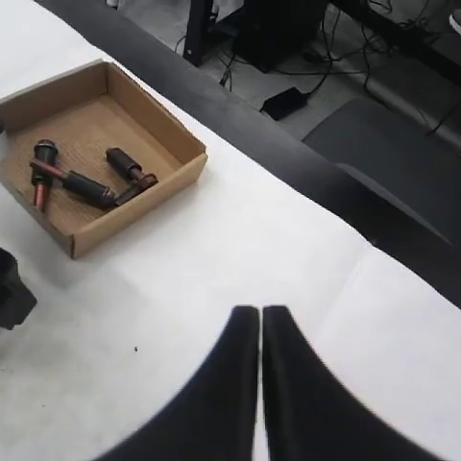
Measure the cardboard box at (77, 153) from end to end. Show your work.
True span ≈ 16.2 cm
Endpoints: (14, 196), (156, 101)
Apparent span = sqrt((156 - 14)^2 + (196 - 101)^2) = 171 px
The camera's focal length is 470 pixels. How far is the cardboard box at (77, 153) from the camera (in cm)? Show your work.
Depth = focal length * true span / apparent span = 470 * 16.2 / 171 = 44.5 cm
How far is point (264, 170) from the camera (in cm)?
51.8
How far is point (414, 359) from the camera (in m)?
0.44
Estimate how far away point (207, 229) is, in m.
0.46
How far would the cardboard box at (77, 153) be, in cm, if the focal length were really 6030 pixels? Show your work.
Depth = focal length * true span / apparent span = 6030 * 16.2 / 171 = 571.3 cm
